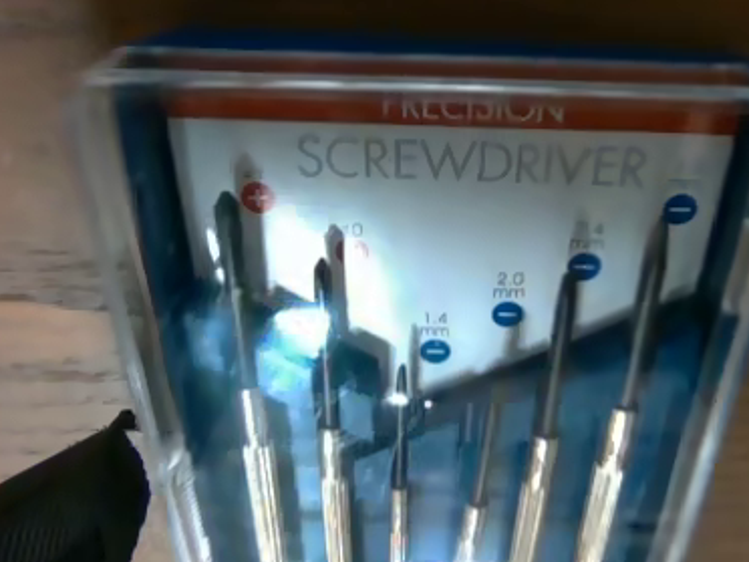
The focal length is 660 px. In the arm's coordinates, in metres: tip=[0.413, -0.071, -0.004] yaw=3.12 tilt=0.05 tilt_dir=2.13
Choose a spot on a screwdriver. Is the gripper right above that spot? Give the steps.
Screwdriver: at (615, 448)
Going straight down, the gripper lands at: (449, 470)
Gap right in the image: about 0.024 m
Gap up in the image: about 0.006 m
Image right, in the arm's axes = (cos(yaw), sin(yaw)) = (cos(3.12), sin(3.12)) = (-1.000, 0.022)
Image up, in the arm's axes = (-sin(yaw), cos(yaw)) = (-0.022, -1.000)
Move = gap right * image right + gap up * image up = 0.024 * (-1.000, 0.022) + 0.006 * (-0.022, -1.000) = (-0.024, -0.005) m
Goal = tip + move = (0.413, -0.071) + (-0.024, -0.005) = (0.389, -0.076) m
Distance to move = sqrt((-0.024)^2 + (-0.005)^2) = 0.025 m
Lined up (within 0.02 m)? 0.025 >= 0.02, so no
